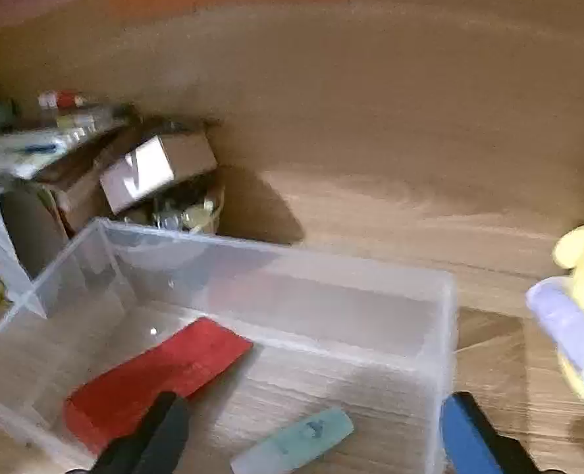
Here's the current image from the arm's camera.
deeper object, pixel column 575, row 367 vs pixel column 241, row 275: pixel column 241, row 275
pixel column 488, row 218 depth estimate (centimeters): 30.5
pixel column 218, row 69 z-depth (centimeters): 30.8
